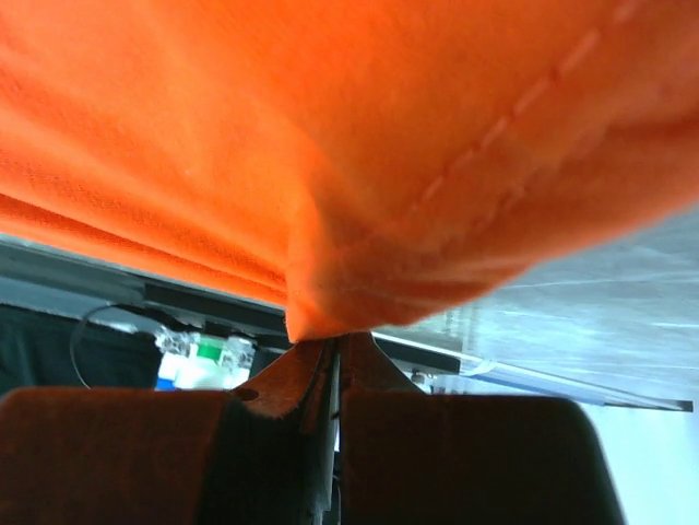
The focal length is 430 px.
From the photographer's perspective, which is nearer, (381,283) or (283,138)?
(283,138)

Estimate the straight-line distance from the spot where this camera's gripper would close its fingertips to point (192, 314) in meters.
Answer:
0.128

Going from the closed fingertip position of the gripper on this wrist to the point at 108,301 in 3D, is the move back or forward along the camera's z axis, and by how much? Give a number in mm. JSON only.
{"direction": "forward", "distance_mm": 93}

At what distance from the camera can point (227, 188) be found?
0.092 metres

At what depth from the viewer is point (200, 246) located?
122 millimetres

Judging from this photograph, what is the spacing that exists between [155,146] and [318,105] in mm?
38

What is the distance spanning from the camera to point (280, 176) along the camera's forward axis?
3.30 inches

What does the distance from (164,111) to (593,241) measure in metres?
0.080

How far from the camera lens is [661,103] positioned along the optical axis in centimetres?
5.2

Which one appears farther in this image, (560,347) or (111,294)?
(111,294)

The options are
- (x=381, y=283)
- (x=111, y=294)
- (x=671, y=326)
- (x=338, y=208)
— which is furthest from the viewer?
(x=111, y=294)

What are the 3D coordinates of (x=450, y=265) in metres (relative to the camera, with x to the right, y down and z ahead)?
(0.021, 0.001, 0.099)

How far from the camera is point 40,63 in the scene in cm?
6.3

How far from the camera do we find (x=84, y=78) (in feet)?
0.211

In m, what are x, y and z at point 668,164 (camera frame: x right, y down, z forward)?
(0.044, -0.014, 0.060)

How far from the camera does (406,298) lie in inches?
4.54

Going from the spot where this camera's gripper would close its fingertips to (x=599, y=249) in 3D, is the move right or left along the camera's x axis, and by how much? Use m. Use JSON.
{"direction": "right", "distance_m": 0.055}

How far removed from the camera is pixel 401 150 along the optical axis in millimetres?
69

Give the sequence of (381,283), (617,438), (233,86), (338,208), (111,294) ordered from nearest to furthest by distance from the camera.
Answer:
1. (233,86)
2. (338,208)
3. (381,283)
4. (111,294)
5. (617,438)

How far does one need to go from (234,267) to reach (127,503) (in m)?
0.107

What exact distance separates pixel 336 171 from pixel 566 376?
272 mm

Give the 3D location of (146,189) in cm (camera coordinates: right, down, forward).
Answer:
(-4.9, -1.6, 10.0)

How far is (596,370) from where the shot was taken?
241 mm

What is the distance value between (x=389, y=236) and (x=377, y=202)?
11mm

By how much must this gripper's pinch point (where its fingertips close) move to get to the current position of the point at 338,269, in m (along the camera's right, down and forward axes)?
(0.000, -0.016, -0.040)

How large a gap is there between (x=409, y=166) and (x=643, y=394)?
13.04 inches

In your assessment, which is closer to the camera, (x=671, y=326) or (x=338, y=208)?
(x=338, y=208)
